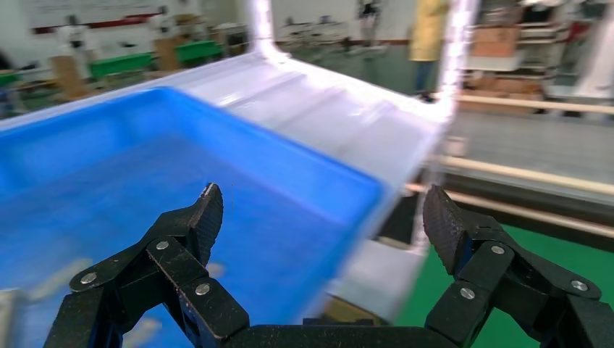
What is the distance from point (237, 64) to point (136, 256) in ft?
2.498

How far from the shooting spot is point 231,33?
3940mm

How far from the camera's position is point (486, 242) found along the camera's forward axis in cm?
10.9

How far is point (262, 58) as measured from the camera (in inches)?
31.24

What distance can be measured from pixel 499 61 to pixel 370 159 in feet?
11.049

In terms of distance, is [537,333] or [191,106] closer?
[537,333]

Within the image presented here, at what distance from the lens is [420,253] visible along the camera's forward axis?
661 mm

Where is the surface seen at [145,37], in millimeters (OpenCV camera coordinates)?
(-2285, -1984, 4414)

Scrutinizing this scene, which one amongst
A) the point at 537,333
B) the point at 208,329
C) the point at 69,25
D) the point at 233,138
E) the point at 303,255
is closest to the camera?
the point at 208,329

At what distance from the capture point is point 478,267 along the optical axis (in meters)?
0.097

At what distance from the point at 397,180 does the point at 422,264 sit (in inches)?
12.12

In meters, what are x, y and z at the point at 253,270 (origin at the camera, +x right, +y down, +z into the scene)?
(-0.049, 0.084, 0.285)

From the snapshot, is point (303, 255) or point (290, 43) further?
point (290, 43)

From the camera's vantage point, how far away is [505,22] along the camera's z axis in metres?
3.112

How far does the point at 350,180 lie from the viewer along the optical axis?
31.5 centimetres

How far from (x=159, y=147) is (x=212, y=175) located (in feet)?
0.346

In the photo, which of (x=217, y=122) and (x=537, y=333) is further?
(x=217, y=122)

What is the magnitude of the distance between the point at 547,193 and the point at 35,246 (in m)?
0.982

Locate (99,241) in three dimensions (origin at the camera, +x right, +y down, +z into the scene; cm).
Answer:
(-20.0, 6.1, 30.1)

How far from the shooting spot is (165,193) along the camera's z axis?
0.360 meters

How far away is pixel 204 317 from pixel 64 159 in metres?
0.406

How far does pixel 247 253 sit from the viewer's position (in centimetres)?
30.0

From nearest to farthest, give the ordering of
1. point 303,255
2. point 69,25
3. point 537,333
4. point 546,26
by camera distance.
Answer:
point 537,333, point 303,255, point 546,26, point 69,25
